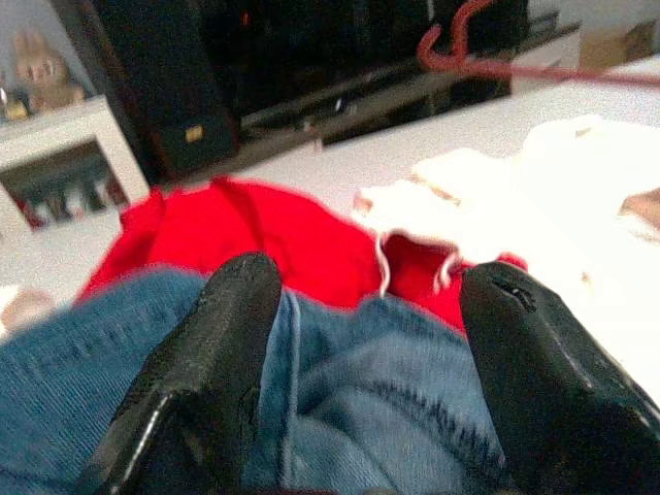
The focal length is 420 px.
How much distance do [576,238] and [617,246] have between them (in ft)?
0.079

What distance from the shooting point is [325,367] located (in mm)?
152

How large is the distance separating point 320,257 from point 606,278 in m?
0.220

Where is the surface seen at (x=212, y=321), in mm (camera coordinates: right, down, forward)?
(-21, 12, 71)

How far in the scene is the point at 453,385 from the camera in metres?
0.124

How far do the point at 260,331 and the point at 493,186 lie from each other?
34.1cm

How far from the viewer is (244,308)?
0.253 feet

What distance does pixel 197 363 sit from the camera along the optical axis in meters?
0.063

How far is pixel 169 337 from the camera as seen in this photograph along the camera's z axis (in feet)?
0.225

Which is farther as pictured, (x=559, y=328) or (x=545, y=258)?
(x=545, y=258)

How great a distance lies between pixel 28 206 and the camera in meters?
1.087

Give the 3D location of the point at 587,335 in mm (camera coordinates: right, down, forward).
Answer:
(41, 14, 68)

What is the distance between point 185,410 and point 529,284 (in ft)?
0.216

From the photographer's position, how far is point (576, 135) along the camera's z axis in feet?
1.392

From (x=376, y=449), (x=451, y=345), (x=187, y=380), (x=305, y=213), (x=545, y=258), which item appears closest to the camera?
(x=187, y=380)

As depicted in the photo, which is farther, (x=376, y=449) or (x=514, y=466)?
(x=376, y=449)

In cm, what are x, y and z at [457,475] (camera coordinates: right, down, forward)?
(2.9, 5.4, 9.9)

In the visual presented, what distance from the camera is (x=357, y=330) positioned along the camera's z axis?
178 millimetres

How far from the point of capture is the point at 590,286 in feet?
0.736

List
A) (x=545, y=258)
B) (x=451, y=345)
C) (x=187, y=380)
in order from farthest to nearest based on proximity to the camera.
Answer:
(x=545, y=258) → (x=451, y=345) → (x=187, y=380)

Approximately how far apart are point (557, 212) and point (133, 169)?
45.09 inches

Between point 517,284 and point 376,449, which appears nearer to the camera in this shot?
point 517,284

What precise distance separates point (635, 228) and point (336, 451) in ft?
0.848
